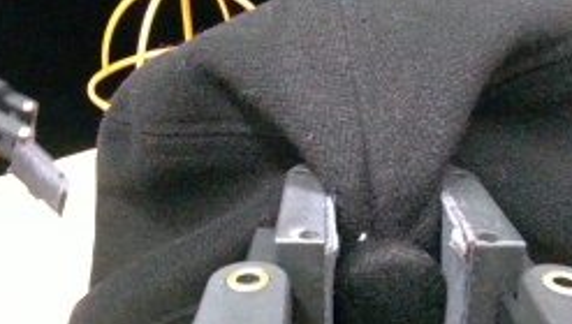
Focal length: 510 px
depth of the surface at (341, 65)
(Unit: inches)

The camera sees the surface at (341, 65) at a depth of 3.8 inches.

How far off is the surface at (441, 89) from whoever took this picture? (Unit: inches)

Along the camera's viewing axis, the surface at (441, 89) is 3.6 inches out.

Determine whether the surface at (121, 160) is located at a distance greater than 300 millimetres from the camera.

no

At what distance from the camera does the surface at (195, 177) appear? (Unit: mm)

From the lens, the surface at (195, 177) is about 112 millimetres away.

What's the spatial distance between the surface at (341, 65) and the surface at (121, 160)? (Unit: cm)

From the surface at (341, 65) to the surface at (121, 160) it is 5.9 centimetres.

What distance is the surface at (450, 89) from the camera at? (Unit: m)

The z-distance from the camera to the surface at (450, 89) is 0.092 metres.

